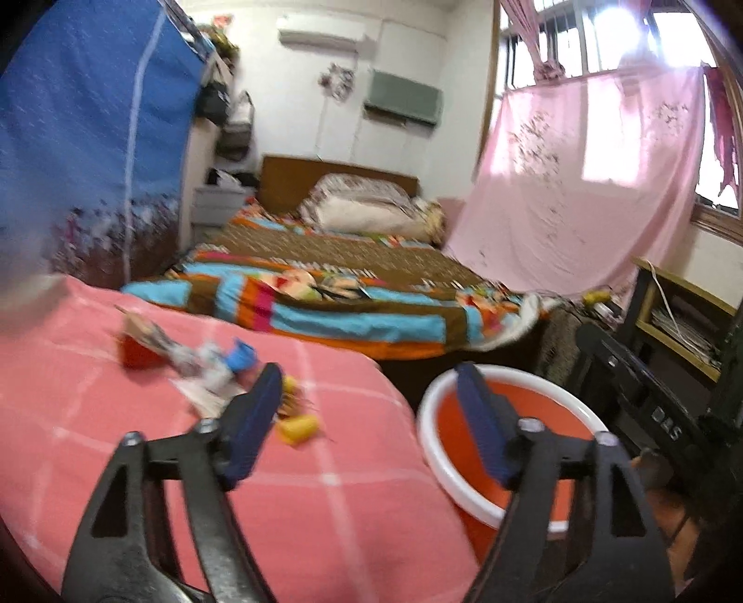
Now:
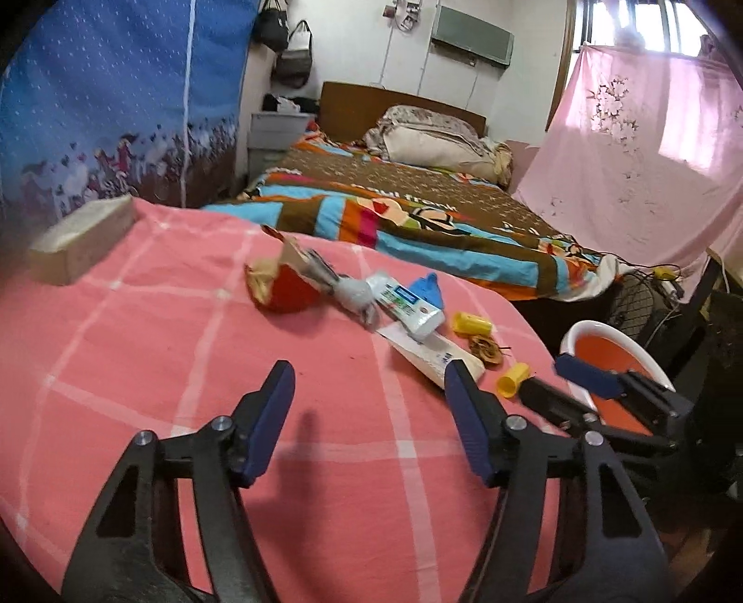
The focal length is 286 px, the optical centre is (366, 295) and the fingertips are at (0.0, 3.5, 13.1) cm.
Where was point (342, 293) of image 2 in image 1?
[172, 356]
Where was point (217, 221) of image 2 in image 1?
[116, 299]
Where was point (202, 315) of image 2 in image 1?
[87, 368]
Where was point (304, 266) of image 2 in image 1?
[143, 335]
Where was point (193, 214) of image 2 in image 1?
[103, 293]
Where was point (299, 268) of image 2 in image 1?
[137, 336]
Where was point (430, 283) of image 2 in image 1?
[239, 350]
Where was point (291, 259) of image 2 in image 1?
[131, 330]
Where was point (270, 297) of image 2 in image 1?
[123, 357]
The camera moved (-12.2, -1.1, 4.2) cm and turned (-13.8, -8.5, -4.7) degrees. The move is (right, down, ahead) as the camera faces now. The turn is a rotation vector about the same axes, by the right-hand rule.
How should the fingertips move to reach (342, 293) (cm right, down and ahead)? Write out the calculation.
Match in image 1: (172, 356)
Lens distortion: too large to triangulate
Depth ≈ 18.9 cm
Right of the camera = (x - centre x) * depth / focal length = (342 - 366) * 18.9 / 286 = -1.6 cm
Down from the camera = (y - centre y) * depth / focal length = (293 - 295) * 18.9 / 286 = -0.1 cm
From the fingertips = (right, down, depth) - fingertips = (-1.6, -0.1, 18.9) - (0.0, 3.5, 13.1) = (-1.6, -3.6, 5.8) cm
Would closing now pinch that exact spot? no
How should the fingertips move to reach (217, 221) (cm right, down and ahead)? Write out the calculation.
Match in image 1: (116, 299)
Lens distortion: too large to triangulate
Depth ≈ 26.3 cm
Right of the camera ≈ -15.5 cm
Down from the camera ≈ -7.8 cm
From the fingertips = (right, down, depth) - fingertips = (-15.5, -7.8, 26.3) - (0.0, 3.5, 13.1) = (-15.5, -11.3, 13.2) cm
Would closing now pinch that exact spot? no
